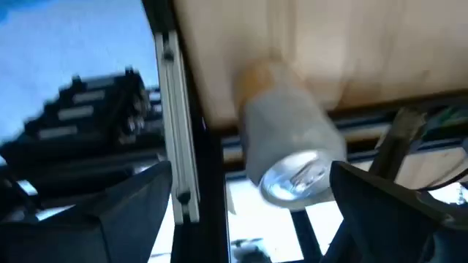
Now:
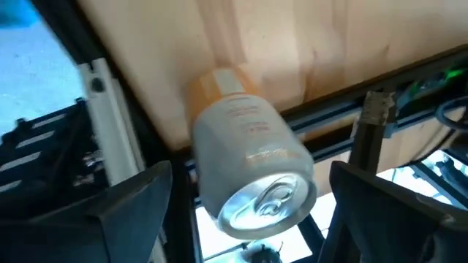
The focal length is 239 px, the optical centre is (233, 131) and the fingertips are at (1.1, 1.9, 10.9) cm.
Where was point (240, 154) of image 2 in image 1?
[286, 133]
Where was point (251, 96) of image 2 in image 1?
[299, 90]
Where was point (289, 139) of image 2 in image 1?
[328, 129]
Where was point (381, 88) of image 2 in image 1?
[414, 107]
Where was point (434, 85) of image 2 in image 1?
[466, 116]
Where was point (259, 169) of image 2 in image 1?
[302, 146]
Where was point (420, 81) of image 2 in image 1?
[453, 108]
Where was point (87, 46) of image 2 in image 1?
[166, 17]
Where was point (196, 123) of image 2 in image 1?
[247, 103]
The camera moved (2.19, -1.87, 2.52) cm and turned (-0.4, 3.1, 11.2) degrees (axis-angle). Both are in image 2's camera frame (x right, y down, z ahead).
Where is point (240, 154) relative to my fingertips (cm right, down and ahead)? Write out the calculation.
Same point in image 1: (286, 133)
Lens distortion: small
Corrected for the turn = (286, 133) rotated by (0.4, -3.1, -11.2) degrees = (272, 122)
Parallax in x = 272 - 240 = 32 px
Pixels from centre = 272 - 233 = 39 px
Depth = (focal length * move right - pixels from centre * move ahead) / parallax = (239 * 2.19 - 39 * 2.52) / 32 = (523.41 - 98.28) / 32 = 425.13 / 32 = 13.3 cm
Right of the camera = (x - centre x) * depth / focal length = (240 - 233) * 13.3 / 239 = 0.4 cm
Down from the camera = (y - centre y) * depth / focal length = (154 - 131) * 13.3 / 239 = 1.3 cm
From the fingertips = (right, down, depth) - fingertips = (0.4, 1.3, 13.3) - (1.1, 1.9, 10.9) = (-0.7, -0.6, 2.4) cm
If I closed now, would that point be between the fingertips? no
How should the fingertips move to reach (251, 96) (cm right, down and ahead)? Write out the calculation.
Same point in image 1: (299, 90)
Lens distortion: small
Corrected for the turn = (299, 90) rotated by (0.4, -3.1, -11.2) degrees = (276, 78)
Parallax in x = 276 - 251 = 25 px
Pixels from centre = 276 - 233 = 43 px
Depth = (focal length * move right - pixels from centre * move ahead) / parallax = (239 * 2.19 - 43 * 2.52) / 25 = (523.41 - 108.36) / 25 = 415.05 / 25 = 16.6 cm
Right of the camera = (x - centre x) * depth / focal length = (251 - 233) * 16.6 / 239 = 1.3 cm
Down from the camera = (y - centre y) * depth / focal length = (96 - 131) * 16.6 / 239 = -2.4 cm
From the fingertips = (right, down, depth) - fingertips = (1.3, -2.4, 16.6) - (1.1, 1.9, 10.9) = (0.2, -4.3, 5.7) cm
If I closed now, would that point be between the fingertips? no
